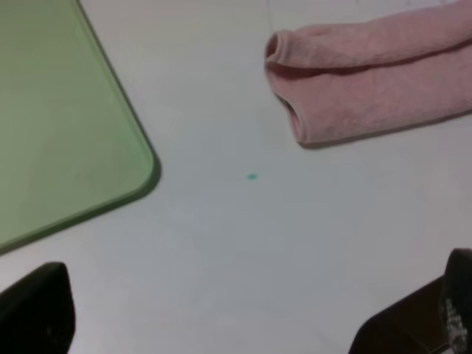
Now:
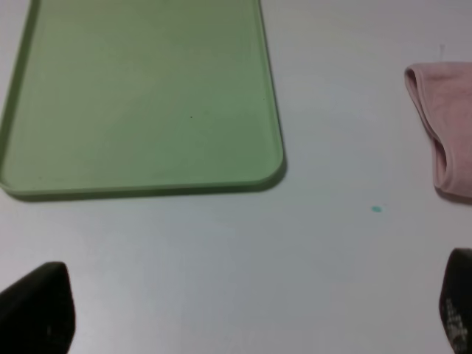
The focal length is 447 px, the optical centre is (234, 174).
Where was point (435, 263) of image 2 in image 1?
[313, 210]
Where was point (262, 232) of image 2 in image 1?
[157, 238]
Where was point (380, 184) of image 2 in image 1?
[249, 154]
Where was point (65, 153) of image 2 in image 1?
out of view
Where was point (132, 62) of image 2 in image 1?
out of view
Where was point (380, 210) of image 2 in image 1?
[256, 179]
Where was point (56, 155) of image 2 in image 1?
out of view
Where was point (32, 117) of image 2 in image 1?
out of view
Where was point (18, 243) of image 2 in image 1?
out of view
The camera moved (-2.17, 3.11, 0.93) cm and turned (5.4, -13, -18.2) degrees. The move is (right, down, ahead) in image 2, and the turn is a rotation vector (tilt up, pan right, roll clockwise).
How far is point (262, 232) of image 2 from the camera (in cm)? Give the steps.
Match in image 1: (157, 238)
Lens distortion: small
With the camera's turn undone = (157, 238) rotated by (-5.4, 13, 18.2) degrees = (234, 268)
Disparity in y = 268 - 232 = 36 px
Pixels from centre = 268 - 174 = 94 px
Depth = (focal length * move down - pixels from centre * move ahead) / disparity = (447 * 3.11 - 94 * 0.93) / 36 = (1390.17 - 87.42) / 36 = 1302.75 / 36 = 36.2 cm
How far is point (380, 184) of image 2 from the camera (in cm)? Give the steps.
Match in image 1: (249, 154)
Lens distortion: small
With the camera's turn undone = (249, 154) rotated by (-5.4, 13, 18.2) degrees = (350, 218)
Disparity in y = 218 - 184 = 34 px
Pixels from centre = 218 - 174 = 44 px
Depth = (focal length * move down - pixels from centre * move ahead) / disparity = (447 * 3.11 - 44 * 0.93) / 34 = (1390.17 - 40.92) / 34 = 1349.25 / 34 = 39.7 cm
